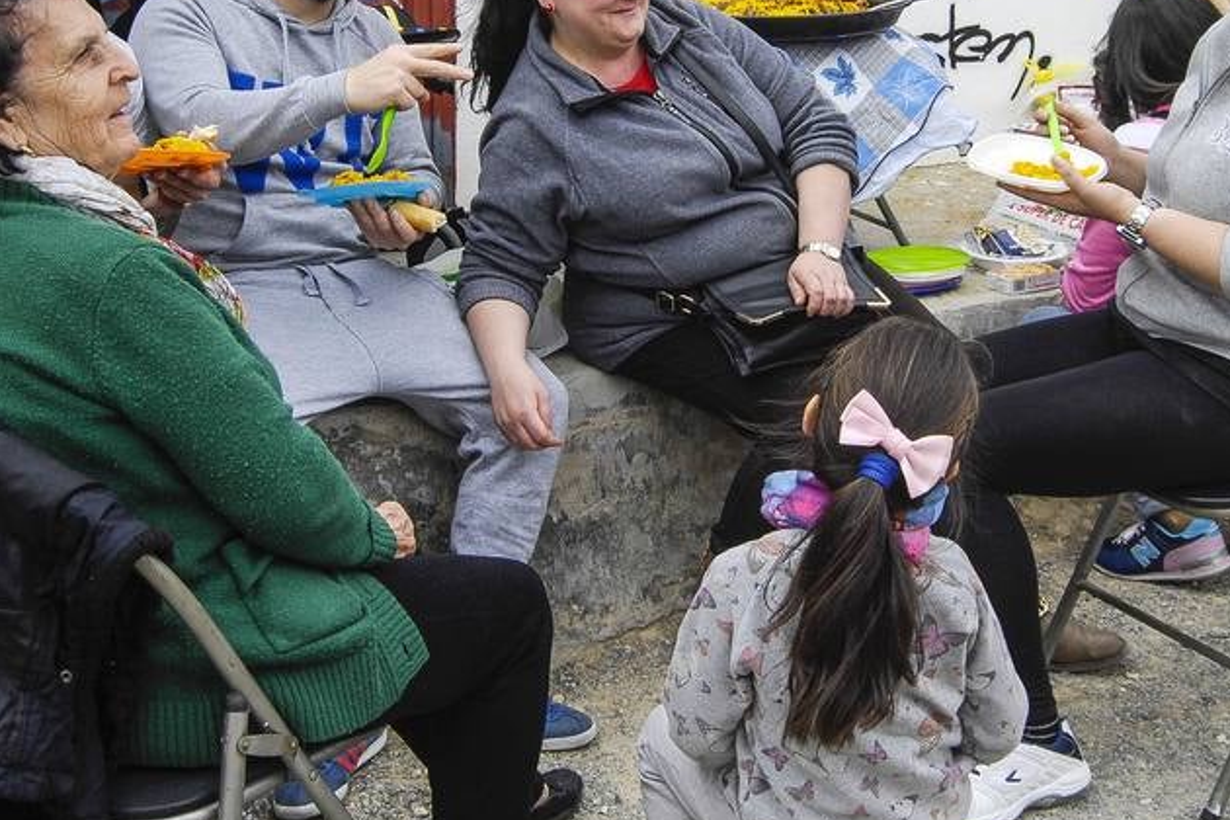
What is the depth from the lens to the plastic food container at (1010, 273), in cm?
482.0
